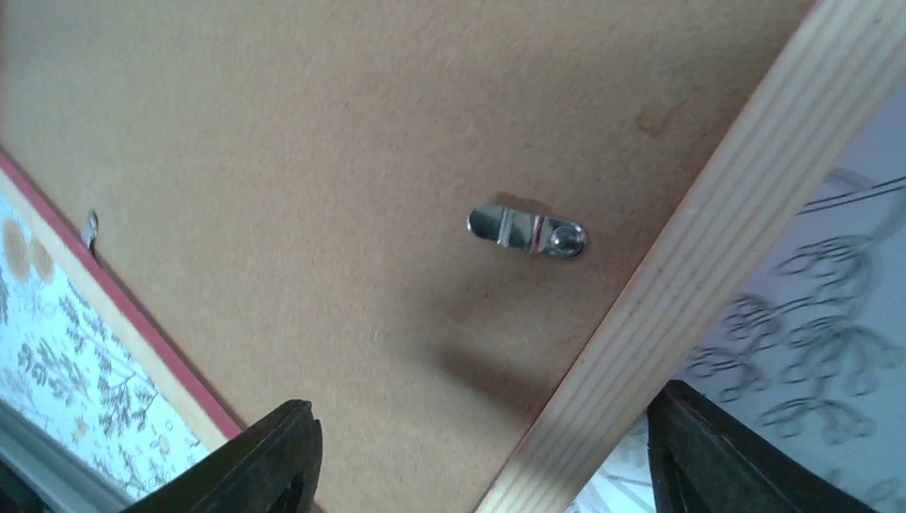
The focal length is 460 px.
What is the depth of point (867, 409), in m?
0.079
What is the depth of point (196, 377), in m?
0.181
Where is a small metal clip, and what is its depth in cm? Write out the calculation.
Position in the image: (530, 232)
Endpoints: (469, 219), (585, 244)
Apparent span = √((585 − 469)² + (244 − 219)²) = 119 px
True span ≈ 2.7 cm
Depth = focal length × true span / apparent span = 460 × 2.7 / 119 = 10.4 cm
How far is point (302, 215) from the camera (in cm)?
13.9
